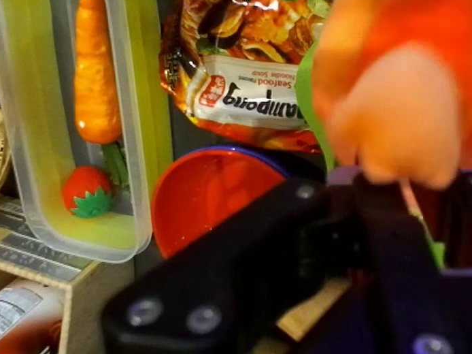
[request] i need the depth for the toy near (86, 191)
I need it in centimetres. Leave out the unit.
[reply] 42.1
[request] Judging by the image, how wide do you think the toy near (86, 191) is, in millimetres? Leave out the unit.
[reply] 42
